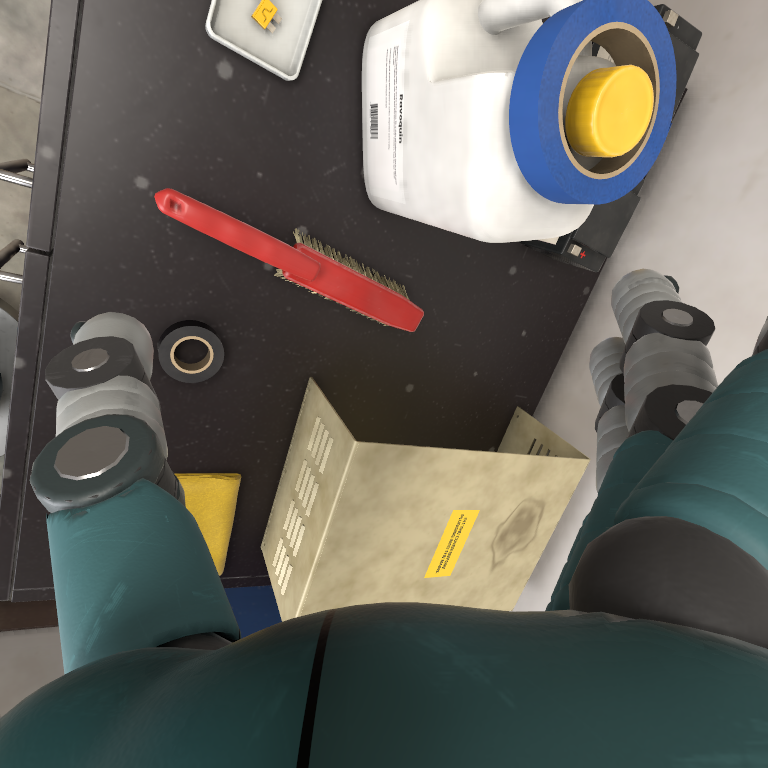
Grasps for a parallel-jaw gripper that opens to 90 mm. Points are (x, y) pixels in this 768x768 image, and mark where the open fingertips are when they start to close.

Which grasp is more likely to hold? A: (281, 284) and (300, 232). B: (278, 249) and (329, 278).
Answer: A

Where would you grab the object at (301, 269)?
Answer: [[291, 290], [316, 237]]

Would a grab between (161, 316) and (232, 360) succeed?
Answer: Yes

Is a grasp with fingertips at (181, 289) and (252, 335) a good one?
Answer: No

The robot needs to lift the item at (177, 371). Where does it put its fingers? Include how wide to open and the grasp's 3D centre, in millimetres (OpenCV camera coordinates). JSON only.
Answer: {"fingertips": [[148, 356], [231, 343]], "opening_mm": 81, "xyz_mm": [-200, -36, 503]}

